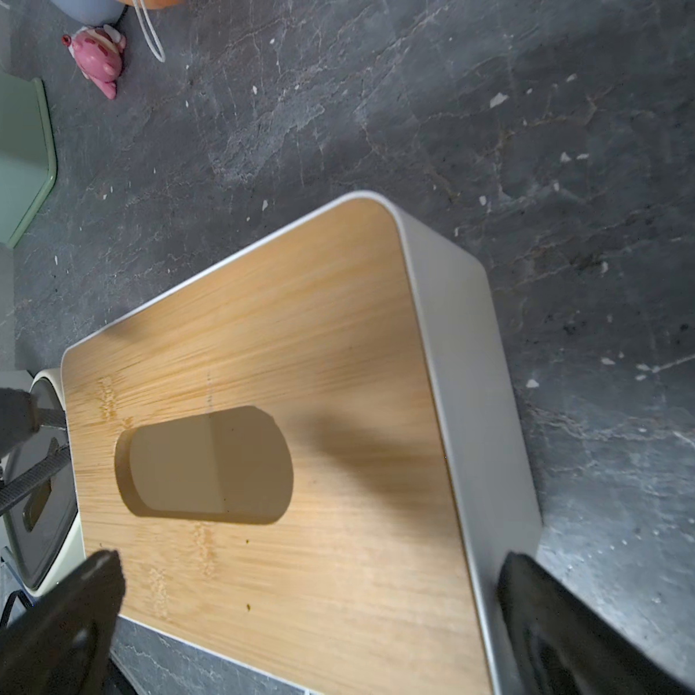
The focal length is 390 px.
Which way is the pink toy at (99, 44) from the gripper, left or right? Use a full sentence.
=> Relative to the end effector, the pink toy at (99, 44) falls on the left.
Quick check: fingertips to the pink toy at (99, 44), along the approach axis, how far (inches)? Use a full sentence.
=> The along-axis distance from the fingertips to the pink toy at (99, 44) works out to 12.8 in.
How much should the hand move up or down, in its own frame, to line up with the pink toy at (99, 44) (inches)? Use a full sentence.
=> For the arm to point straight at the pink toy at (99, 44), its up/down shift in the gripper's frame is 6.0 in up.
